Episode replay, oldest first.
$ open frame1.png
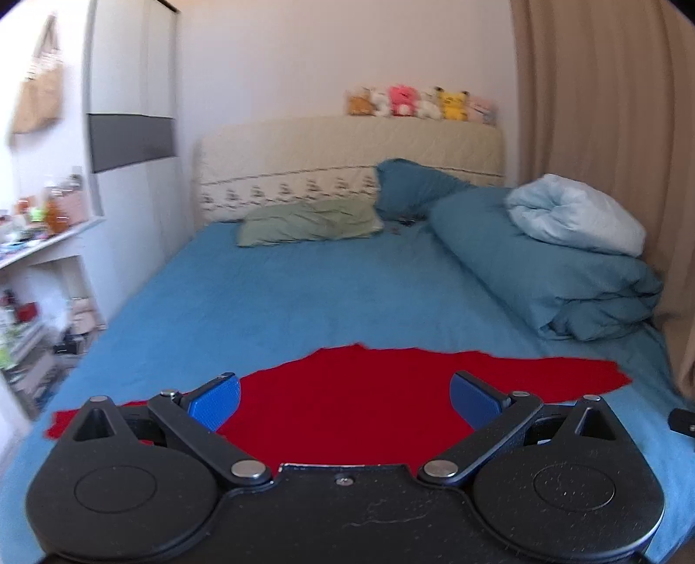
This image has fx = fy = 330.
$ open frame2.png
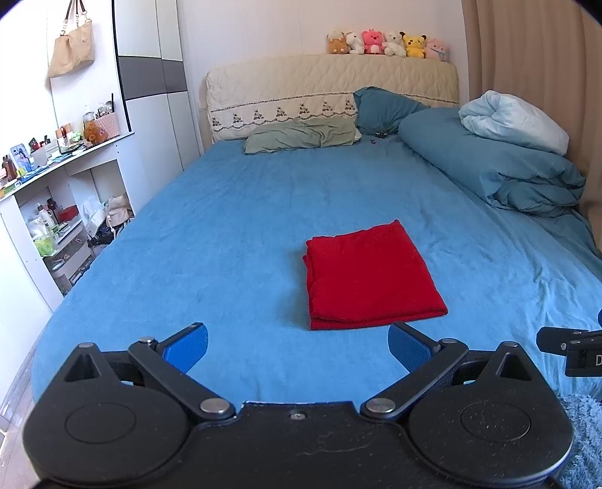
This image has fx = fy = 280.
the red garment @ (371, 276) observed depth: 48.7 cm
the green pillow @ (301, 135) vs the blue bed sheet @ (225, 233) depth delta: 73.7 cm
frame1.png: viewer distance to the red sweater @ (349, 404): 54.0 cm
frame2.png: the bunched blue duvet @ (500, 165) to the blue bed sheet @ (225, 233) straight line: 82.3 cm
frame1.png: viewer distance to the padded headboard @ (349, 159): 164.1 cm
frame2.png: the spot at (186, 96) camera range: 153.1 cm
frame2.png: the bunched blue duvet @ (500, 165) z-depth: 64.9 cm
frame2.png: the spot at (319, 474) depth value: 4.1 cm
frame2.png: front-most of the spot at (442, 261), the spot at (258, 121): the spot at (442, 261)
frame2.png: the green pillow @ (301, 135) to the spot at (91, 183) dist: 115.3 cm
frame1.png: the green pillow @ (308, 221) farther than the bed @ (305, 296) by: 48.5 cm
